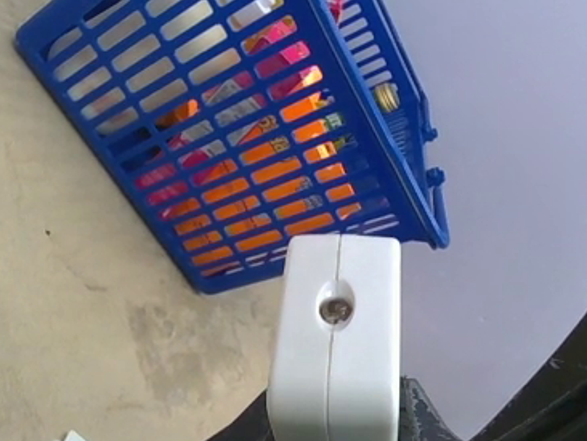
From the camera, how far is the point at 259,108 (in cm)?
44.8

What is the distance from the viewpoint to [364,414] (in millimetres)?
90

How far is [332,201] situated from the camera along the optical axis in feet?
1.491

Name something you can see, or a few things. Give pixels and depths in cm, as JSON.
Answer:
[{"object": "white remote control", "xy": [337, 380], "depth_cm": 9.0}]

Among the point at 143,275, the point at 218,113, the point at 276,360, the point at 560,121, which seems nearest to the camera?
the point at 276,360

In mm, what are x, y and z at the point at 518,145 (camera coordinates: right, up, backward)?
(274, 93, -743)

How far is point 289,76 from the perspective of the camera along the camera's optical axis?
16.52 inches

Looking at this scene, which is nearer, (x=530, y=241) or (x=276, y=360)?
(x=276, y=360)

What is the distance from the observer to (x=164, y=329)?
0.466m

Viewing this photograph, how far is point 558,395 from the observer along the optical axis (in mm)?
175

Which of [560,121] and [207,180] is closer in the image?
[207,180]

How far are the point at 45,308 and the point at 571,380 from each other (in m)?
0.301

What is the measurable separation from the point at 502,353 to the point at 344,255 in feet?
2.309

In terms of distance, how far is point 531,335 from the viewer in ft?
2.388

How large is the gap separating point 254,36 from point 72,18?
116 millimetres

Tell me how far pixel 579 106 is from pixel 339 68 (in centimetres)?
45.1

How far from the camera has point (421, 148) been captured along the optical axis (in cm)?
60.9

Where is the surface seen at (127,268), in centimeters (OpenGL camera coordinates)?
(-11.5, -3.5, -45.9)
